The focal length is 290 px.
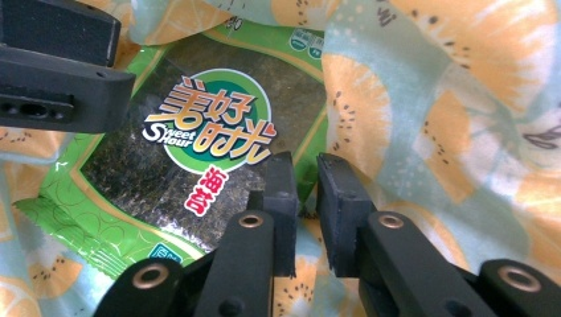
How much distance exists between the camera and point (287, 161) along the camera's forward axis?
90 millimetres

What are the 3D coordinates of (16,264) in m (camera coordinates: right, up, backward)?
(-0.110, -0.045, -0.120)

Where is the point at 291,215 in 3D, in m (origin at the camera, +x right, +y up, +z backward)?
(0.003, -0.014, -0.072)

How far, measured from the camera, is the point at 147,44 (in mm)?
135

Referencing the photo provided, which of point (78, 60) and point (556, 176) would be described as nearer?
point (556, 176)

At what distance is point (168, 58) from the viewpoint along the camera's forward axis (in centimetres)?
13.7

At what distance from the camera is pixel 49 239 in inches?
5.41

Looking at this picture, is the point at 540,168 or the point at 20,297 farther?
the point at 20,297

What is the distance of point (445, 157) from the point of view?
80 mm

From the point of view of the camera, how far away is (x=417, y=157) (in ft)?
0.284

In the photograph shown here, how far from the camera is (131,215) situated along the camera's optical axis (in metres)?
0.117

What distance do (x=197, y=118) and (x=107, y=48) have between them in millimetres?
51

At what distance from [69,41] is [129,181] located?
6.4cm

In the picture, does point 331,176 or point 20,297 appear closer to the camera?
point 331,176

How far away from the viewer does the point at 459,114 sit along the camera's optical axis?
0.249 ft

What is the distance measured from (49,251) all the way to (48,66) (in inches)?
3.94

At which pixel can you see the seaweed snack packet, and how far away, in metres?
(205, 139), 0.124 metres

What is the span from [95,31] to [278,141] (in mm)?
91
